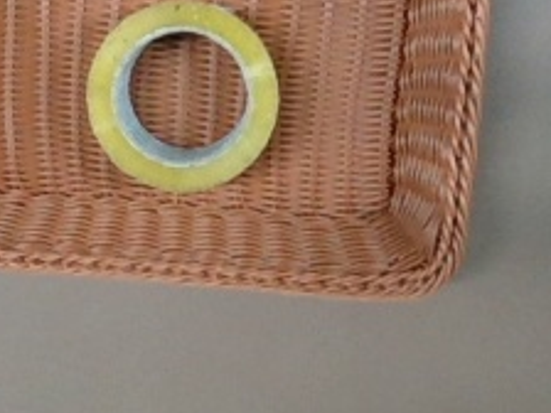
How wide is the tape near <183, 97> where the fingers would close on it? Approx. 4.4 inches.
